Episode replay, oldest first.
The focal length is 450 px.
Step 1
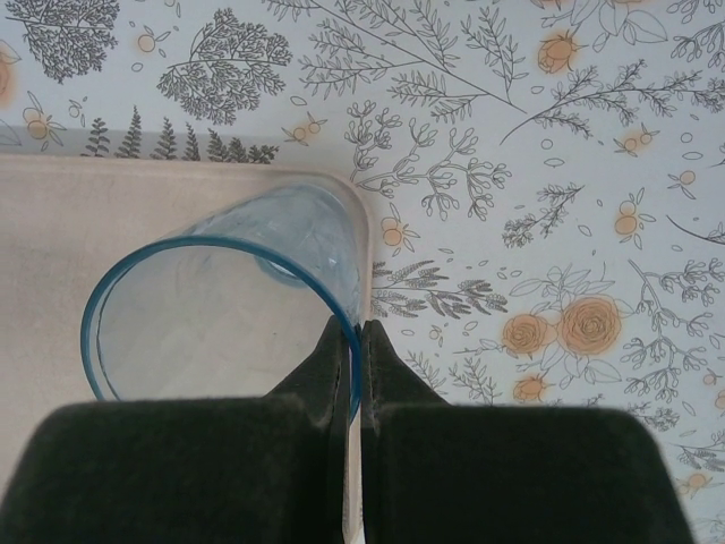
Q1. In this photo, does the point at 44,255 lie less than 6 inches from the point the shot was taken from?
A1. no

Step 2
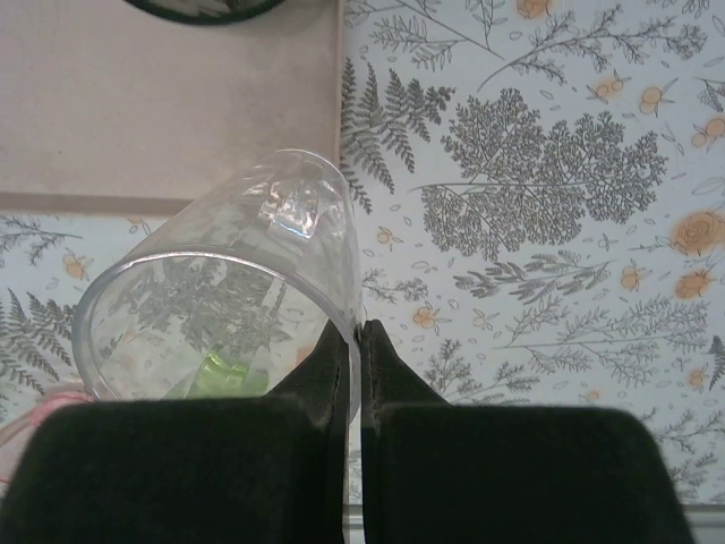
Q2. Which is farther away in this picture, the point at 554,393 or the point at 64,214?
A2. the point at 554,393

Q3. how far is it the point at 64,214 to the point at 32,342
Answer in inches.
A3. 4.2 inches

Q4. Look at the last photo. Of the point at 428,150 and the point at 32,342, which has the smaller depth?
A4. the point at 428,150

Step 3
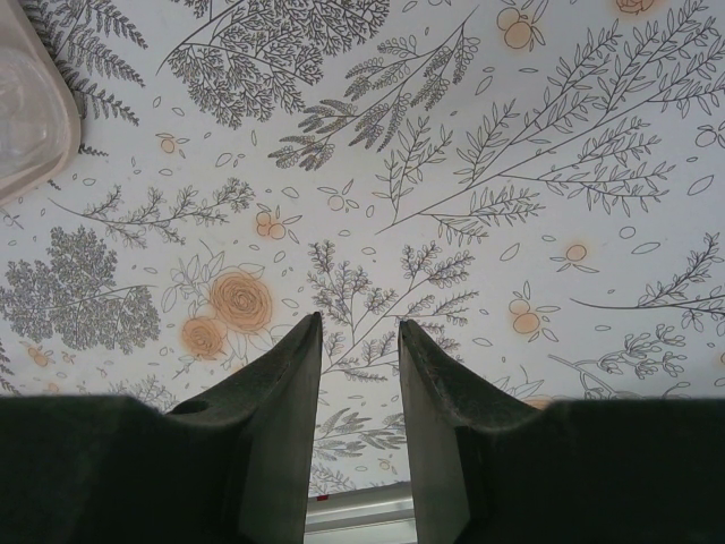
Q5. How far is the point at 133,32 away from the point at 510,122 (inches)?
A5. 7.2 inches

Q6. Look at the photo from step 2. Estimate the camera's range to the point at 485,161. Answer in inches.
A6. 11.0 inches

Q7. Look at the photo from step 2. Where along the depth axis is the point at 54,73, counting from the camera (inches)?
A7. 10.0 inches

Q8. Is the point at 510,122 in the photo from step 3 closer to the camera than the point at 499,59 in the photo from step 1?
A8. yes

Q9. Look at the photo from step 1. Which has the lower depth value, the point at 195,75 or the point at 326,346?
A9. the point at 326,346

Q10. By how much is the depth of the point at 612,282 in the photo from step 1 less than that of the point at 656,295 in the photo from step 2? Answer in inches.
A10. 1.6 inches

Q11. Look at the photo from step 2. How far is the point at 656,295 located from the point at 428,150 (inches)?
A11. 7.7 inches

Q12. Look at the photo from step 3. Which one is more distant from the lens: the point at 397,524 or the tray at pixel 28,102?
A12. the point at 397,524

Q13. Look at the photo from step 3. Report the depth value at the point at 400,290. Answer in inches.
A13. 9.2 inches

